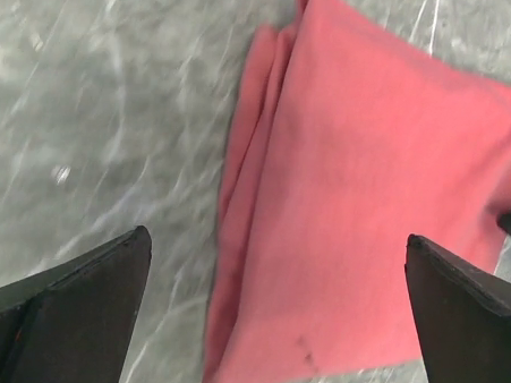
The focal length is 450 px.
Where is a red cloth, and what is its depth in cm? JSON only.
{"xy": [365, 144], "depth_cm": 27.0}
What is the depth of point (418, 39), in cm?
32.4
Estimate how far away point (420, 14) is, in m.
0.320
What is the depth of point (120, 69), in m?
0.222
